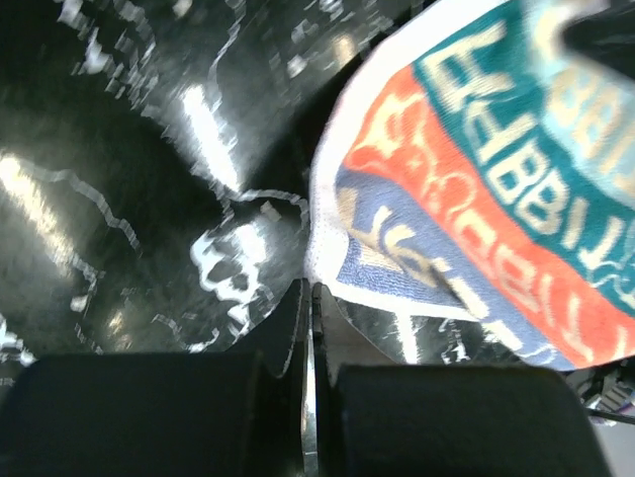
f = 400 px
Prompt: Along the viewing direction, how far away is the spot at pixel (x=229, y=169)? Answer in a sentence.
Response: The distance between the lens and the spot at pixel (x=229, y=169) is 172 millimetres.

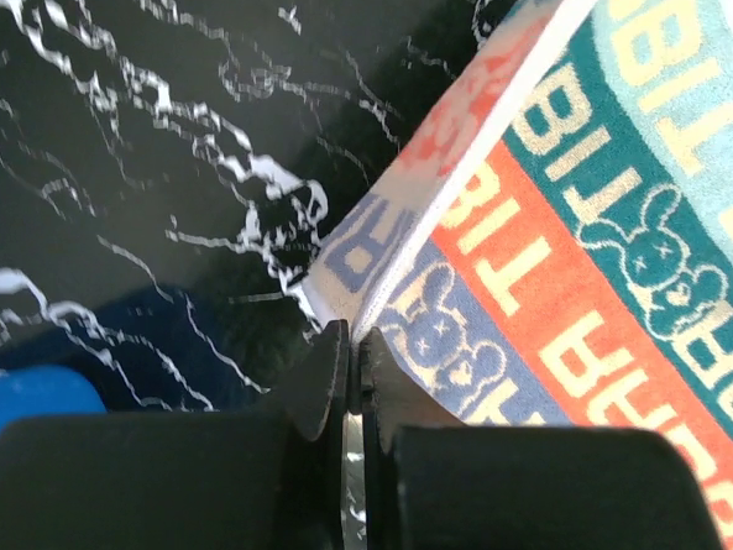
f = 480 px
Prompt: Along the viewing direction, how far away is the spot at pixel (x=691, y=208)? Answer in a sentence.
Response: The distance between the lens and the spot at pixel (x=691, y=208) is 263 millimetres.

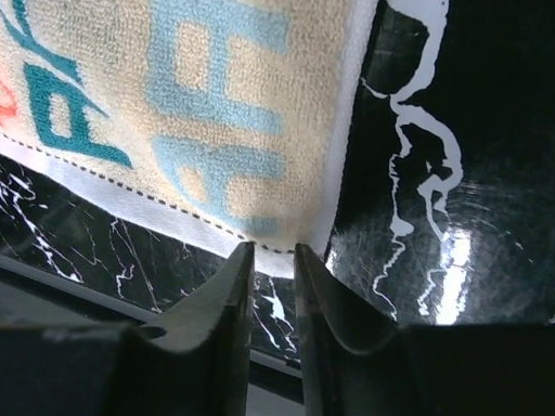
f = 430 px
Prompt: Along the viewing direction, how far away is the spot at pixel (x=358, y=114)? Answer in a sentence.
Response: The distance between the lens and the spot at pixel (x=358, y=114) is 116 millimetres.

